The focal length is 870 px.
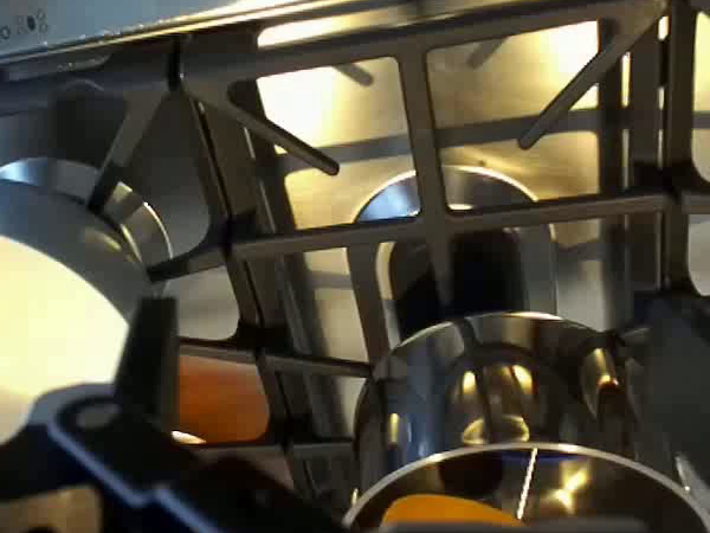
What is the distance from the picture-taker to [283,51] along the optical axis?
38.4 centimetres

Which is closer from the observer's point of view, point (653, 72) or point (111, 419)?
point (111, 419)

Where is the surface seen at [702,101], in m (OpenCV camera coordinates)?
(0.171, -0.083, 0.457)

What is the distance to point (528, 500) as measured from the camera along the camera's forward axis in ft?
1.49

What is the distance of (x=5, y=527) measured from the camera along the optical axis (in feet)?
0.35

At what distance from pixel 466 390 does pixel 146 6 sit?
0.760 ft

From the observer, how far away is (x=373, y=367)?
0.48m

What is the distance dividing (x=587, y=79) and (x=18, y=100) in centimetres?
26.1

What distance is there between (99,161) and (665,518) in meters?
0.32

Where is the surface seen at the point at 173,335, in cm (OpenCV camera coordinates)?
(-3.1, 1.2, 14.5)

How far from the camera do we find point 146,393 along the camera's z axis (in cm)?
12.4

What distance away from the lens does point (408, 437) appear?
42.2 cm

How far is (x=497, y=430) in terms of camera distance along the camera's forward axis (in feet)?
1.31

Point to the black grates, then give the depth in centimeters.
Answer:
(431, 162), 40.5 centimeters

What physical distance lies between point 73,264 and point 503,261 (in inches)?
9.26

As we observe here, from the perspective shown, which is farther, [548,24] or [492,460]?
[492,460]

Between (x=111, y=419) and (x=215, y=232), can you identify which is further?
(x=215, y=232)

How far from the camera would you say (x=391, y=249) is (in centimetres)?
47.5
